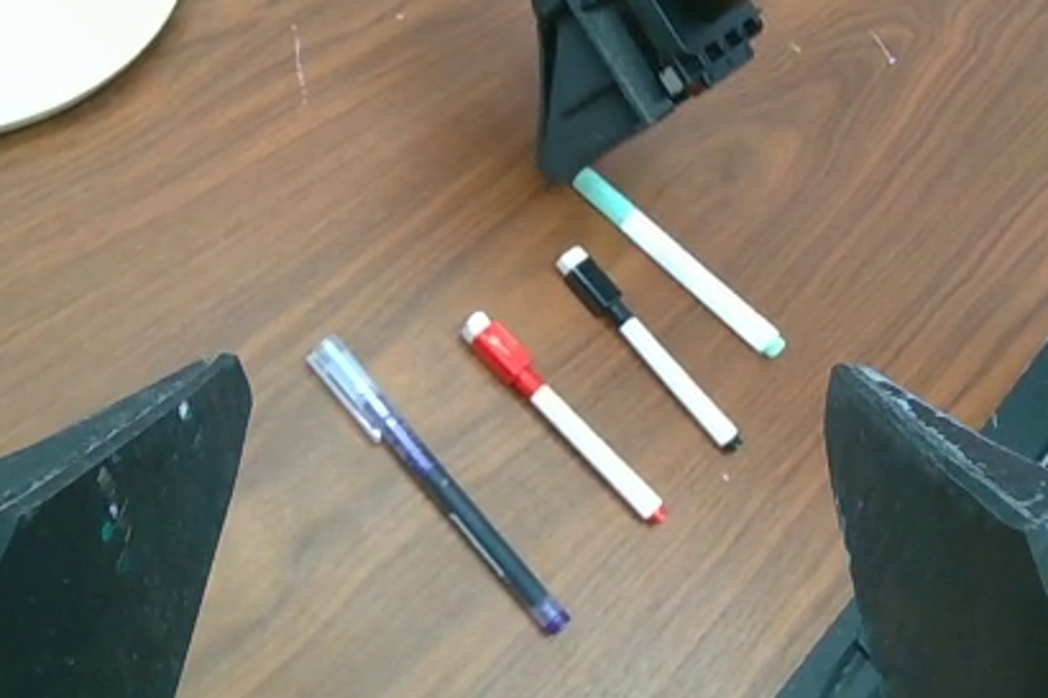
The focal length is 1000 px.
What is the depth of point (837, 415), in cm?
13.3
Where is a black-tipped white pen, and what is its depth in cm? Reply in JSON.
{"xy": [589, 282], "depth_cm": 43.6}
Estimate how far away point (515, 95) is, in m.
0.489
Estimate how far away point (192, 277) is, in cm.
39.4
